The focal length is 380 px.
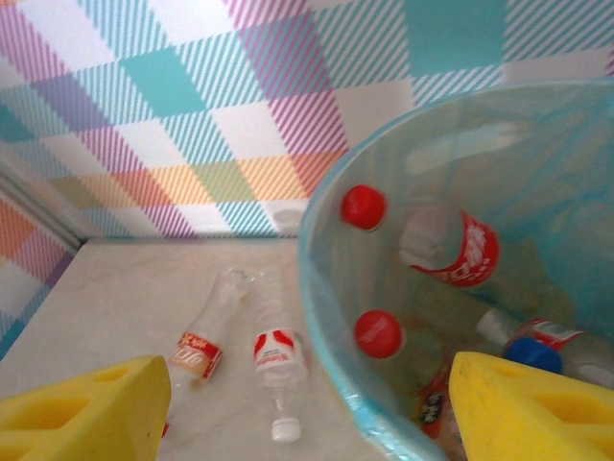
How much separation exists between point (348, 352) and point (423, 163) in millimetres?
177

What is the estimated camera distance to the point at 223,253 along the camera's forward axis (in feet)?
2.253

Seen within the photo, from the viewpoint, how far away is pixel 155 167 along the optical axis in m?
0.621

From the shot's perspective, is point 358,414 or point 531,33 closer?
point 358,414

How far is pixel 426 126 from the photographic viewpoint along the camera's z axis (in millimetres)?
286

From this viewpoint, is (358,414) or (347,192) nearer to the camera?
(358,414)

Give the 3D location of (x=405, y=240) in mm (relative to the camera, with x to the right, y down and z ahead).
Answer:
(84, 7, 306)

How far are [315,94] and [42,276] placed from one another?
74.2 centimetres

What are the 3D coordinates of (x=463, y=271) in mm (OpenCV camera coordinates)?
(125, 31, 291)

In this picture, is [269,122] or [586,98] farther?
[269,122]

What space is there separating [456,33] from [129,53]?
0.374 m

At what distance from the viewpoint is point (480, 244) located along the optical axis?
0.950ft

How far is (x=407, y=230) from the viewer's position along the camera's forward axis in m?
0.305

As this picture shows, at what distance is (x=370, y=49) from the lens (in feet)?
1.272

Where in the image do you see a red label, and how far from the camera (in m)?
(477, 254), 0.287 m

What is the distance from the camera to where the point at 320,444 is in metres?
0.435

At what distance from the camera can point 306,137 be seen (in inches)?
19.66

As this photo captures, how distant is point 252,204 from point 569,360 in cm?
48.0

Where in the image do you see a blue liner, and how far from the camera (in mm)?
(326, 318), 198 mm
